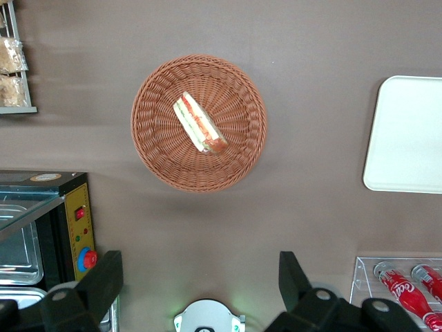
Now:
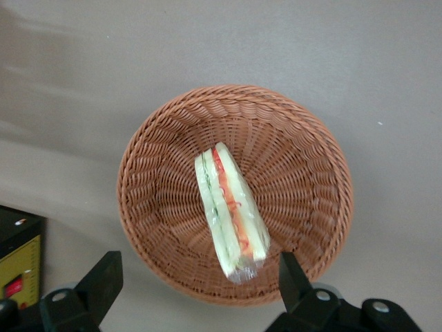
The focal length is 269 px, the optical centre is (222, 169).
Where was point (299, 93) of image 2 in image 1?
[223, 55]
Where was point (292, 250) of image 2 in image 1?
[243, 149]
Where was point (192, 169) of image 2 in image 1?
[173, 113]
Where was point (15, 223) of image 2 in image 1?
[71, 174]
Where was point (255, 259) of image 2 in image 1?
[213, 139]
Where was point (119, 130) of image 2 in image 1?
[124, 102]
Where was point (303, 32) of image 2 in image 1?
[217, 20]
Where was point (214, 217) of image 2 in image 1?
[189, 128]
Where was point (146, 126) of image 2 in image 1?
[141, 90]
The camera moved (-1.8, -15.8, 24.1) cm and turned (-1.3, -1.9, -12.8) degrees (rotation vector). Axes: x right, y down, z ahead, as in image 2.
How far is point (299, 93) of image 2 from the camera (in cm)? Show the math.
Match in image 1: (223, 55)
Lens distortion: small
Without the rotation = (223, 55) rotated by (1.3, 1.9, 12.8) degrees = (258, 52)
Shift in x = 258 − 299 = -41 px
Pixels from centre = 258 − 222 = 36 px
Depth = (focal length × move right − pixels from centre × move ahead) ÷ shift = (269 × (-1.8) − 36 × 24.1) ÷ (-41) = (-484.2 − 867.6) ÷ (-41) = -1351.8 ÷ (-41) = 33.0 cm
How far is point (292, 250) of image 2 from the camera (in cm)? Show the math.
Match in image 1: (243, 149)
Lens distortion: small
Without the rotation = (243, 149) rotated by (1.3, 1.9, 12.8) degrees = (257, 149)
Shift in y = 149 − 250 = -101 px
Pixels from centre = 149 − 169 = -20 px
Depth = (focal length × move down − pixels from centre × move ahead) ÷ shift = (269 × (-15.8) − (-20) × 24.1) ÷ (-101) = (-4250.2 − (-482)) ÷ (-101) = -3768.2 ÷ (-101) = 37.3 cm
